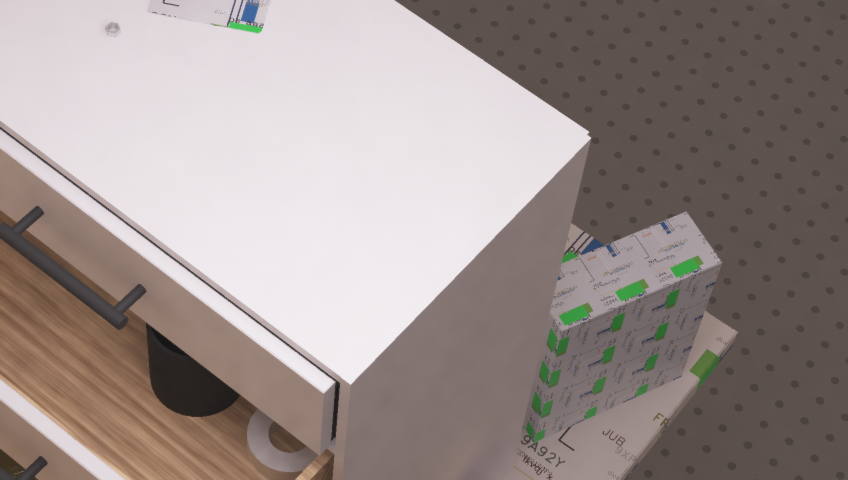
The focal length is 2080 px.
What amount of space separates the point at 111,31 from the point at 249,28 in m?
0.10

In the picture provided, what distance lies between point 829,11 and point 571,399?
4.379 ft

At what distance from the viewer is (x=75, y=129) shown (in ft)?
4.81

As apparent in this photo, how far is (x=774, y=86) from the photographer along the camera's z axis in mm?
2978

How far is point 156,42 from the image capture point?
151.2 centimetres

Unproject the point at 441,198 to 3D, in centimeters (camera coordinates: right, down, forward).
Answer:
(1.2, -2.9, 145.5)

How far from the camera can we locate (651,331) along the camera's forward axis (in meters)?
1.87

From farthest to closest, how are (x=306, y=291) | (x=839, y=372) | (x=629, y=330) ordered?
(x=839, y=372) → (x=629, y=330) → (x=306, y=291)

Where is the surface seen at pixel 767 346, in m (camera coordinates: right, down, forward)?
(0.452, 0.140, 2.738)

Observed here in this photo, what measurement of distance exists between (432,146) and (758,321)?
1.36 meters

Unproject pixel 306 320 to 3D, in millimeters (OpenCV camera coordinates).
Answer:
(-79, 54, 1393)

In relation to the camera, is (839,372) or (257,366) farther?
(839,372)

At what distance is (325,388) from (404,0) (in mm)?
1698

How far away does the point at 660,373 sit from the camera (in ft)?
6.44

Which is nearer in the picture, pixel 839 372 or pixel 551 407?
pixel 551 407

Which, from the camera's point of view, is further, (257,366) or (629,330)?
(629,330)

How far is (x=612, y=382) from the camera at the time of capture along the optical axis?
1.92 metres

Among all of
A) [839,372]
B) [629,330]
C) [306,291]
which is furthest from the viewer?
[839,372]

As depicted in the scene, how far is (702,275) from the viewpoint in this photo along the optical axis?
1.83 metres

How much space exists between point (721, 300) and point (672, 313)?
925 millimetres

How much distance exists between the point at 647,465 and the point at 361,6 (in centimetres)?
122.1

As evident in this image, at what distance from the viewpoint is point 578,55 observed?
9.786 ft

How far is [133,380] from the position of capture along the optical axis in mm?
1589
